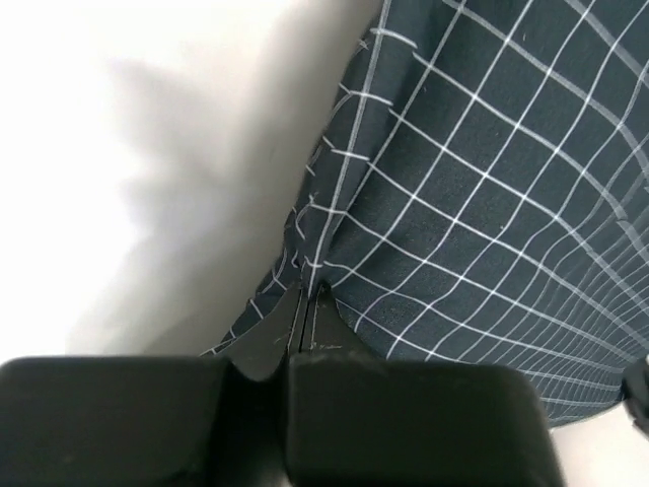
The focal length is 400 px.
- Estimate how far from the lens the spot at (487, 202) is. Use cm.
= 19.7
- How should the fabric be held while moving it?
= Firmly pinched, without yanking
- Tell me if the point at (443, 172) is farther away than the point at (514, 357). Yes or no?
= No
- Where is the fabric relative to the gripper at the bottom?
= The dark checked fabric is pinched between the tips of the gripper's fingers.
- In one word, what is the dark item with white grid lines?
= Cloth
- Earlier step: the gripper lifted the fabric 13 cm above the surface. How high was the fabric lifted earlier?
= The fabric was lifted 13 cm above the surface.
